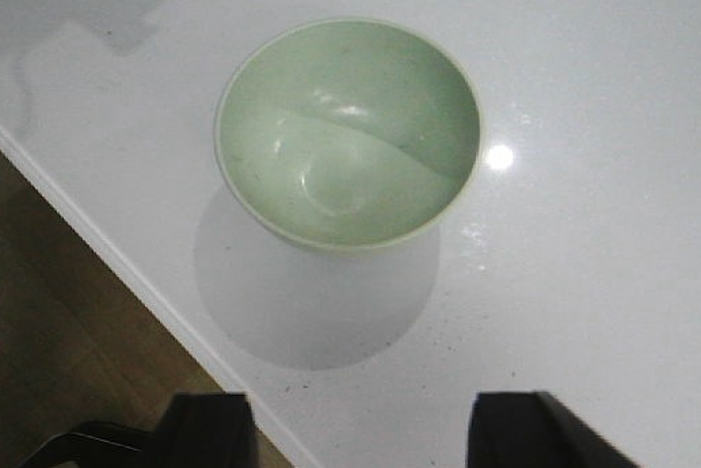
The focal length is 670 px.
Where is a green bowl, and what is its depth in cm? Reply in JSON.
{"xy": [349, 122], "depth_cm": 38.0}
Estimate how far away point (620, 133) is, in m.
0.41
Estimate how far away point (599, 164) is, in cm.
39.9
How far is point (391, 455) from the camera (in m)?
0.34
